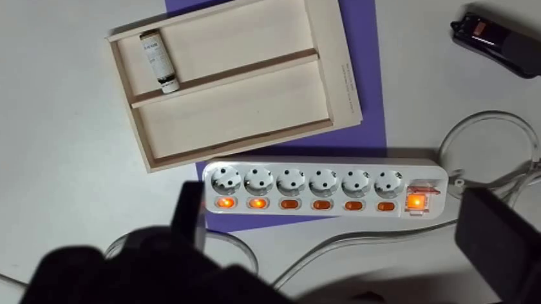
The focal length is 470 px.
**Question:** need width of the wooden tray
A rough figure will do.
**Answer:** 7 inches.

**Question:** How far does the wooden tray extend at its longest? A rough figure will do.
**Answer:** 11 inches.

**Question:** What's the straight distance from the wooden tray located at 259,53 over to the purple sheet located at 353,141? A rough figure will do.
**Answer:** 7 inches.

